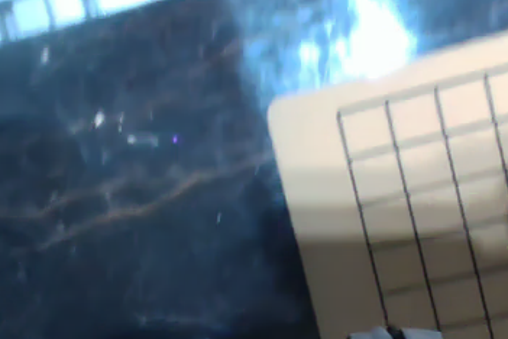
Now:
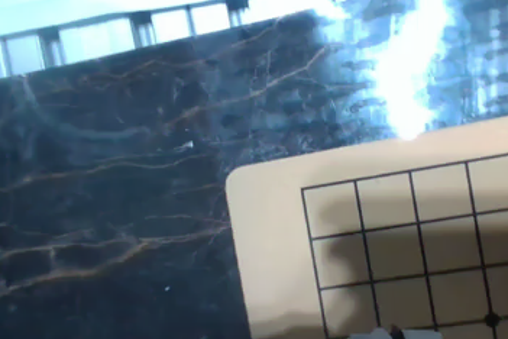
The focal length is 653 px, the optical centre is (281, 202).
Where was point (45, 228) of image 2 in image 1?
[98, 172]
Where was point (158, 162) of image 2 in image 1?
[201, 101]
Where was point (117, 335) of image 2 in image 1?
[176, 265]
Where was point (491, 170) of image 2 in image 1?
[507, 82]
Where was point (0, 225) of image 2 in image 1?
[54, 173]
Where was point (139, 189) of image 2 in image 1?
[185, 127]
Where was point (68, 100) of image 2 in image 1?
[110, 49]
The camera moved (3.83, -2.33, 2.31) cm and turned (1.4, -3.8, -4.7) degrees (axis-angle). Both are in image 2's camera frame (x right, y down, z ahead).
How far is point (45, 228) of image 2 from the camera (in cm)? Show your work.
Same point in image 1: (98, 172)
Lens distortion: small
With the camera's turn undone = (98, 172) rotated by (-1.4, 3.8, 4.7) degrees = (146, 175)
Disparity in x = 146 - 45 = 101 px
Pixels from centre = 146 - 281 = -135 px
Depth = (focal length × move right - pixels from centre × move ahead) / disparity = (653 × 3.83 - (-135) × 2.31) / 101 = (2500.99 - (-311.85)) / 101 = 2812.84 / 101 = 27.8 cm
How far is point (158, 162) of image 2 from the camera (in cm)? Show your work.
Same point in image 1: (201, 101)
Lens distortion: small
With the camera's turn undone = (201, 101) rotated by (-1.4, 3.8, 4.7) degrees = (253, 113)
Disparity in x = 253 - 158 = 95 px
Pixels from centre = 253 - 281 = -28 px
Depth = (focal length × move right - pixels from centre × move ahead) / disparity = (653 × 3.83 - (-28) × 2.31) / 95 = (2500.99 - (-64.68)) / 95 = 2565.67 / 95 = 27.0 cm
